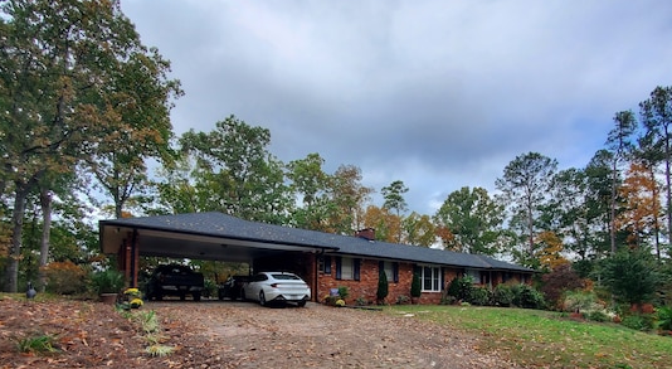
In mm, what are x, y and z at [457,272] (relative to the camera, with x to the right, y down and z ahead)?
(7821, 5660, 23646)

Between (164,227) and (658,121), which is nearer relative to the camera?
(164,227)

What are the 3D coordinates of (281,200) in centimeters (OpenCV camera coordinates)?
(-474, 146, 3361)

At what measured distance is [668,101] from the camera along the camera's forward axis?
25.9 m

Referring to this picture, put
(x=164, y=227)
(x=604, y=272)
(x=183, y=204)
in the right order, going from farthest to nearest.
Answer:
(x=183, y=204) → (x=604, y=272) → (x=164, y=227)

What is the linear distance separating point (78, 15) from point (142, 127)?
6063 mm

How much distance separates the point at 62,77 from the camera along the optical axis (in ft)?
56.9

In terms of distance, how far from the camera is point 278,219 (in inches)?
1263

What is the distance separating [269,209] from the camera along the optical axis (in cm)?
3313

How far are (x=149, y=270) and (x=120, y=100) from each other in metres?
11.9

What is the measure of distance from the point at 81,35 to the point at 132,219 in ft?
35.5

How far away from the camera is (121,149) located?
20.1 m

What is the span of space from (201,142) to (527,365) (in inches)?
1204

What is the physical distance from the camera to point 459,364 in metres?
6.23

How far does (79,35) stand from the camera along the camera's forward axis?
19.0 m

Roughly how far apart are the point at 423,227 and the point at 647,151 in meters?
21.2

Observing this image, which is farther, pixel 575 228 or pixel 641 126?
pixel 575 228

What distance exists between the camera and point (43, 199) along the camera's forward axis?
66.3ft

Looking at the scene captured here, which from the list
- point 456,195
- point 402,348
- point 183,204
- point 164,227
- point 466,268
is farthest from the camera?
point 456,195

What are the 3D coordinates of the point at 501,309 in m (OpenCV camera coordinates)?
(8.24, 6.19, 18.13)

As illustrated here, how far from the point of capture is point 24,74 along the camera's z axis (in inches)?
692

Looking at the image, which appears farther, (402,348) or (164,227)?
(164,227)

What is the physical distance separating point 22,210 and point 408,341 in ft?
63.1
